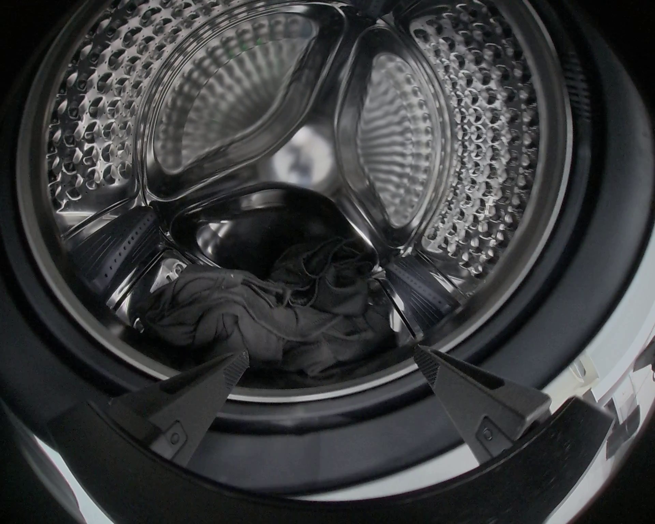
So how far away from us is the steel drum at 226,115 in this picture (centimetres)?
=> 16.1 centimetres
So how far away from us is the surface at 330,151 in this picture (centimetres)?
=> 20.4 centimetres
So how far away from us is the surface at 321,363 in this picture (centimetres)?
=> 15.6 centimetres
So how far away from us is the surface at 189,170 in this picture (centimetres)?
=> 19.0 centimetres
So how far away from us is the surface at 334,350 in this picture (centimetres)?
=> 16.9 centimetres
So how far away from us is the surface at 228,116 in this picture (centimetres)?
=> 16.2 centimetres
